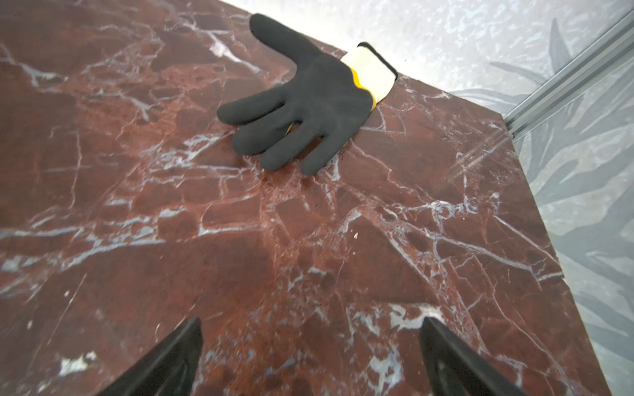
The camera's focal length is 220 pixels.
[request] Going 4 inches along the direction the fingers point: short of the black glove still? (yes/no)
[reply] yes
[request] What translation, sideways and vertical only, points the jaws at the black glove? Reply in plain English.
[reply] Aiming the tool tip at the black glove without moving forward requires 0.1 inches left and 2.7 inches up.
